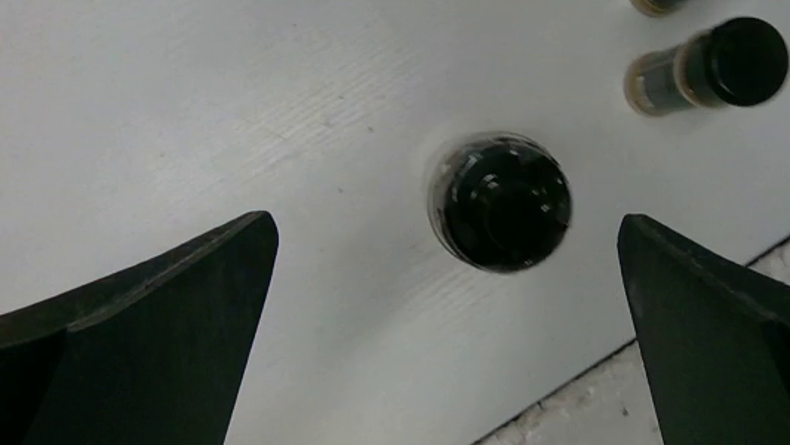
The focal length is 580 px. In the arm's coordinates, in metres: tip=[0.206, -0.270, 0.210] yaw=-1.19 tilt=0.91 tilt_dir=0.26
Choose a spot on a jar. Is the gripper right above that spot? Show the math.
Jar: pixel (500, 202)
Where the gripper would land: (410, 193)
Error right in the picture ~ 0.025 m
Error up in the picture ~ 0.002 m
Picture right, in the arm's axes = (cos(yaw), sin(yaw)) = (cos(-1.19), sin(-1.19)) = (0.372, -0.928)
Picture up, in the arm's axes = (-sin(yaw), cos(yaw)) = (0.928, 0.372)
Move = error right * picture right + error up * picture up = 0.025 * (0.372, -0.928) + 0.002 * (0.928, 0.372) = (0.011, -0.022) m
Target = tip + move = (0.206, -0.270) + (0.011, -0.022) = (0.217, -0.292) m
Distance to move = sqrt(0.011**2 + (-0.022)**2) = 0.025 m
Lined up (within 0.02 m)? 0.025 >= 0.02, so no
